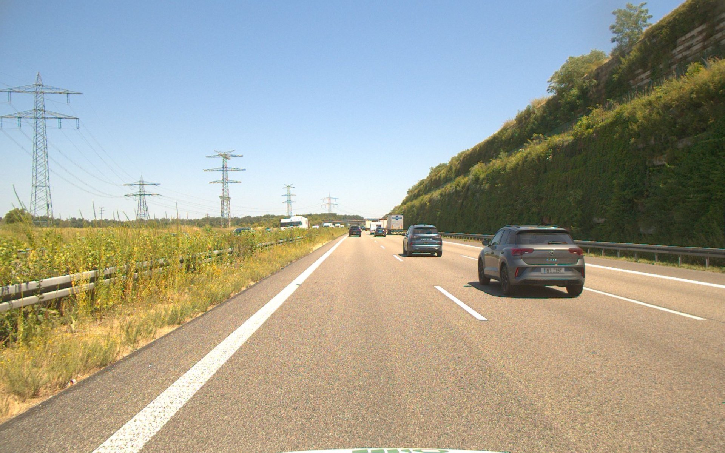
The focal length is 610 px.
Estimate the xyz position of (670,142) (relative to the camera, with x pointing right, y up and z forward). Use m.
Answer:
(16.44, 4.20, 33.24)

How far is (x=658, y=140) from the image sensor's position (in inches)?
1361

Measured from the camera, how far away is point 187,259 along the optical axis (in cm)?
1476

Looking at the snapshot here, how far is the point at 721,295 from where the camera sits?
45.2 ft

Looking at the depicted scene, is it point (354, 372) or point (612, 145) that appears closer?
point (354, 372)

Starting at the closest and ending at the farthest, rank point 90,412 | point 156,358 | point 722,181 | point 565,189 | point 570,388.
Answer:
point 90,412 → point 570,388 → point 156,358 → point 722,181 → point 565,189

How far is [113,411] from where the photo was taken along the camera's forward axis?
16.2 feet

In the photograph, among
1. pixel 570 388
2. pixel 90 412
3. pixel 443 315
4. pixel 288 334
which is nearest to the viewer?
pixel 90 412

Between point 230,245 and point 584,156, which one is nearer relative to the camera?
point 230,245

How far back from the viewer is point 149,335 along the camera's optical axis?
8.57 metres

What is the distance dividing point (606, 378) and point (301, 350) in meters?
3.57

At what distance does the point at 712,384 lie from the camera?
5.97m

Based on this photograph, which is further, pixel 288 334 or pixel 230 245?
pixel 230 245

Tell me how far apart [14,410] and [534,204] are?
54.7m

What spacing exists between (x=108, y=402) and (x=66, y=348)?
196 cm

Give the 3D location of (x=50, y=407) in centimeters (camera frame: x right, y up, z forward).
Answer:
(-265, -147, 510)

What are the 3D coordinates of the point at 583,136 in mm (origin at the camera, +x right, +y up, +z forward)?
(16436, 6265, 46555)

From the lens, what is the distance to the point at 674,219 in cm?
2972

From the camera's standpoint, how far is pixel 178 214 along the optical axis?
561 inches

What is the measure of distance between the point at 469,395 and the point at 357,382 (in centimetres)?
116

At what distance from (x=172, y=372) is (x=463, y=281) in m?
12.0

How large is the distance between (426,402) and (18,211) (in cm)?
726

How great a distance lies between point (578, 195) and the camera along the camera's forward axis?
144 feet
